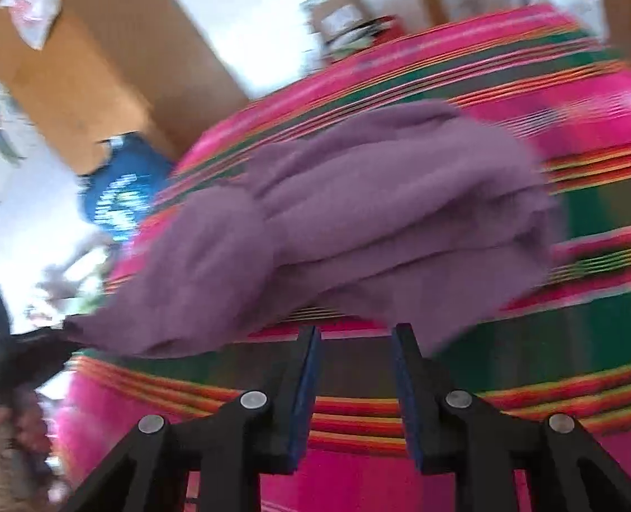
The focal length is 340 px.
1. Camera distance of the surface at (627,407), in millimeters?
I'd estimate 86 millimeters.
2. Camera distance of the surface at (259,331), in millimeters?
I'd estimate 237 millimeters.
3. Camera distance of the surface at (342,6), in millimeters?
I'd estimate 1013 millimeters.
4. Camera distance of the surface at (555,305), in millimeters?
I'd estimate 134 millimeters.
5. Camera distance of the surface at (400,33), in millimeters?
I'd estimate 1031 millimeters.
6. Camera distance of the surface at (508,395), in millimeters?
I'd estimate 125 millimeters.
